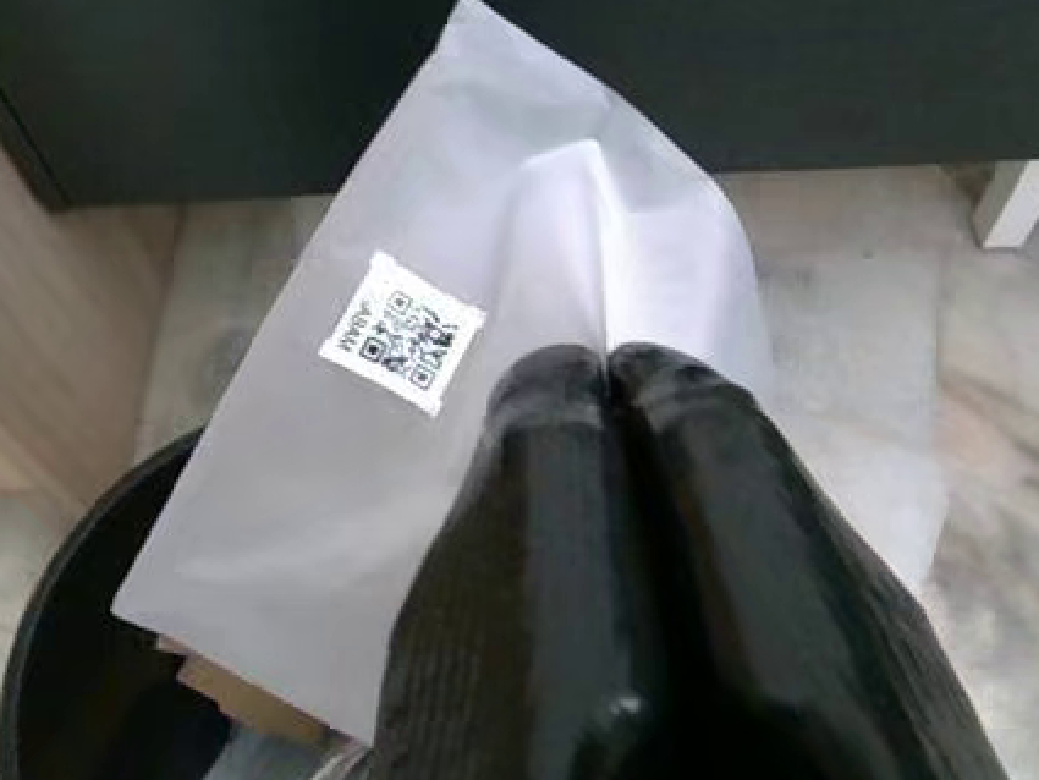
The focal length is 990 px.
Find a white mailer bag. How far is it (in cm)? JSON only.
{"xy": [463, 402], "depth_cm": 11.5}
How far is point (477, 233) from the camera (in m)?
0.124
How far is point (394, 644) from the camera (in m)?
0.064
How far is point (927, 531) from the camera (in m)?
0.783
